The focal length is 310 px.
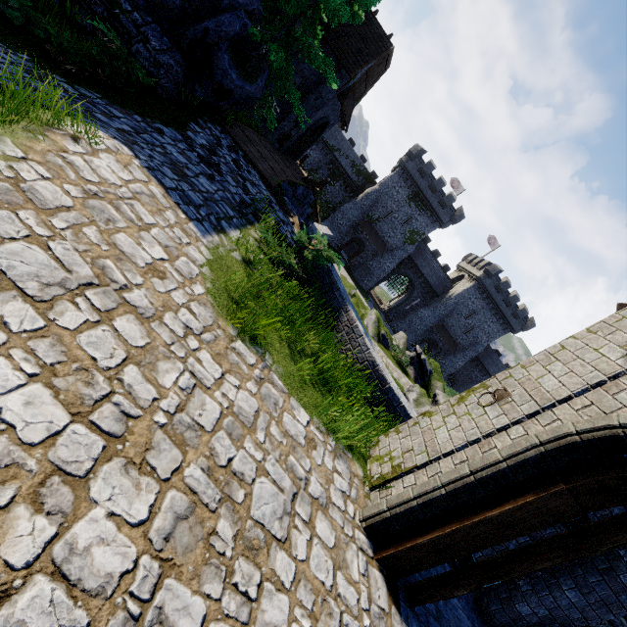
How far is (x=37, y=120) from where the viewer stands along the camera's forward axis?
133 inches

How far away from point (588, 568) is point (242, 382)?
19.1 ft

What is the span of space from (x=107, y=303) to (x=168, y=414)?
1108 millimetres

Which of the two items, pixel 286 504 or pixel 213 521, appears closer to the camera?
pixel 213 521

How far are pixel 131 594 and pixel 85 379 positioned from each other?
1.32 meters

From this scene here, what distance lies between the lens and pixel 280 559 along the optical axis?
2.64 m

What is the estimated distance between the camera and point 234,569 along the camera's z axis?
2273mm

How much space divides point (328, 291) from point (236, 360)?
15.2 feet

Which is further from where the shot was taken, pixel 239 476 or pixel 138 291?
pixel 138 291

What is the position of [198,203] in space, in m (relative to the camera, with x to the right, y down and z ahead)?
(-2.02, -1.94, 5.51)

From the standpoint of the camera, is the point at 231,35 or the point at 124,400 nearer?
the point at 124,400

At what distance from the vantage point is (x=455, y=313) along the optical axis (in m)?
48.1

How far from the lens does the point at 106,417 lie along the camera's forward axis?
216cm

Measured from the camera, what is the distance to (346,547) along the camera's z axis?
3391mm

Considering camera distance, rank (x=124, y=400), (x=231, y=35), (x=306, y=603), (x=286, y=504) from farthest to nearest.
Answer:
(x=231, y=35) → (x=286, y=504) → (x=306, y=603) → (x=124, y=400)

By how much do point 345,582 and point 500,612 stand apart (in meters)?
3.79

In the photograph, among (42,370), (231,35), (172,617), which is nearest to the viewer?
(172,617)

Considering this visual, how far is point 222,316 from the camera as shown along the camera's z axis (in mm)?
4086

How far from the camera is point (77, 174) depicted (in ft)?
11.1

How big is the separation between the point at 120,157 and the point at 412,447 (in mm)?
5772

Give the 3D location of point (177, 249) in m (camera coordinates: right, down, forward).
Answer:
(-1.78, -0.84, 4.12)

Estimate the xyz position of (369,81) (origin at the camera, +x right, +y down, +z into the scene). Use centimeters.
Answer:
(384, -1581, 2139)

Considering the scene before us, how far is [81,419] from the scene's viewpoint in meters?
2.03
